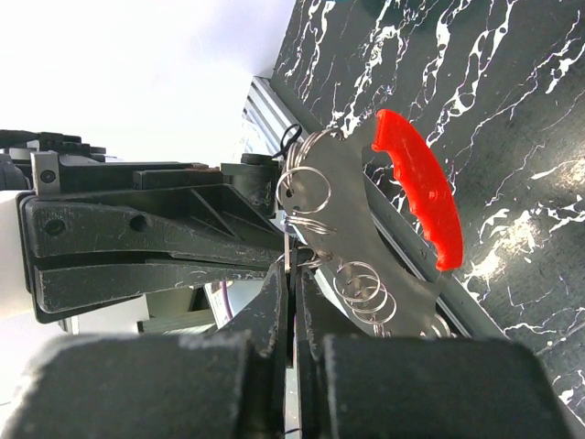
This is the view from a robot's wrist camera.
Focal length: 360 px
The range from the camera to the spot at pixel x=7, y=288 is 159 mm.
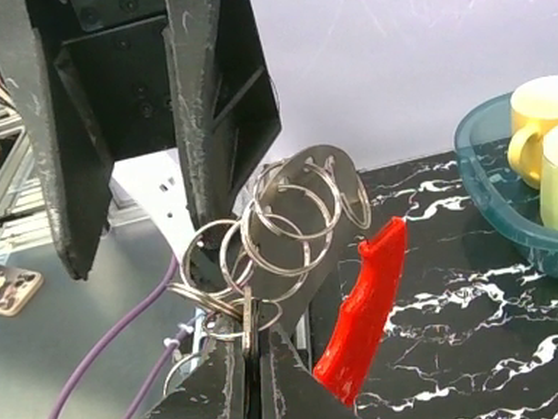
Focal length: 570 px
The range from the camera to the spot at pixel x=196, y=81 is 167 mm.
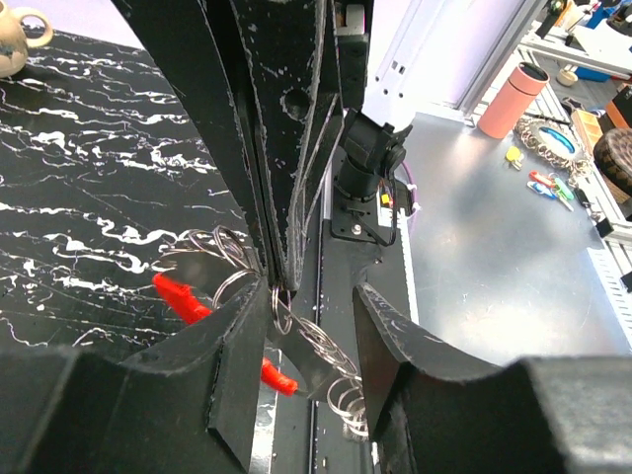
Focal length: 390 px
The range from the camera to the spot at pixel x=538, y=223 is 659 mm.
